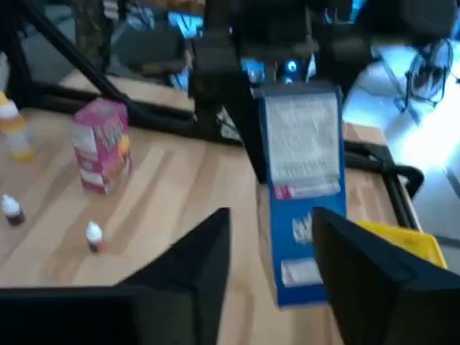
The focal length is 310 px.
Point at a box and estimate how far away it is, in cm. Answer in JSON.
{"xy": [102, 143], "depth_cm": 42.7}
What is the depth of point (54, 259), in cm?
38.6
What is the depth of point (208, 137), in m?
0.618
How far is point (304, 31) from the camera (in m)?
0.176
